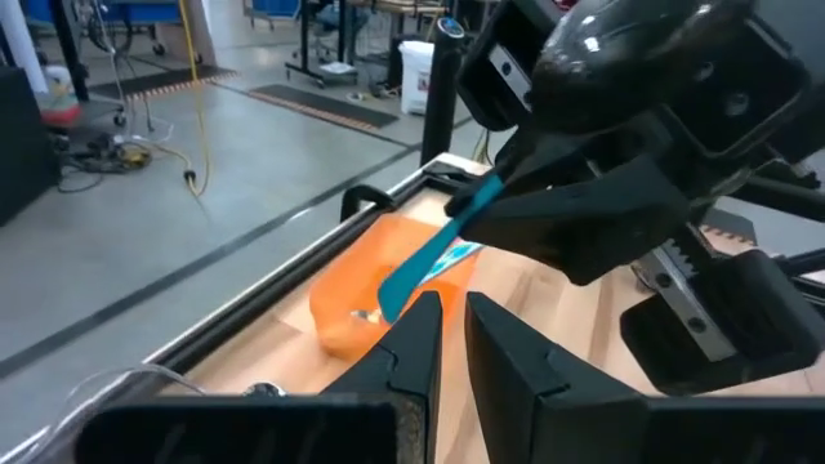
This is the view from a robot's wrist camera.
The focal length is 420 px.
For the fingers to line up with the orange bin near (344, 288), the hand should shift 3 inches left.
